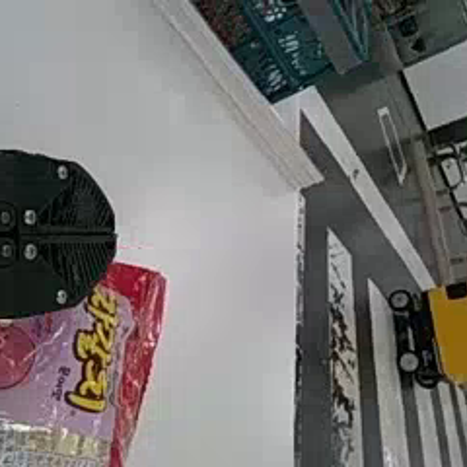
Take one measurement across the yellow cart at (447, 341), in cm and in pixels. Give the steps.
Real size ≈ 73.2 cm
Edges: (440, 287), (453, 381)
Size in pixels = √((453 - 440)² + (381 - 287)²) = 95 px
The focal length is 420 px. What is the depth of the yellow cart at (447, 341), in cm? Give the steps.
Distance from the camera = focal length · real size / size in pixels = 420 · 73.2 / 95 = 323.6 cm
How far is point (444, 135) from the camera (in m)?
9.92
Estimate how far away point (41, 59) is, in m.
0.30
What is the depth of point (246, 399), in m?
0.39
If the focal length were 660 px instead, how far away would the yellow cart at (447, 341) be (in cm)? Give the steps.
Distance from the camera = focal length · real size / size in pixels = 660 · 73.2 / 95 = 508.5 cm
